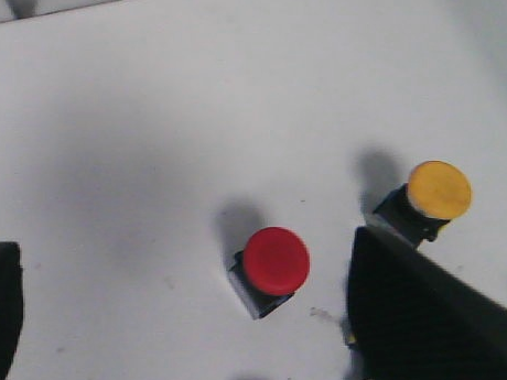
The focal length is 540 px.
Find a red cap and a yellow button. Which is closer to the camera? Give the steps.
Red cap: pixel (277, 257), depth ~ 29.2 cm
Yellow button: pixel (438, 188), depth ~ 33.3 cm
Compare the depths: 29.2 < 33.3
Closer to the camera: red cap
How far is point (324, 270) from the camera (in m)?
0.38
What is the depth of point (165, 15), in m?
0.48
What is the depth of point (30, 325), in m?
0.36
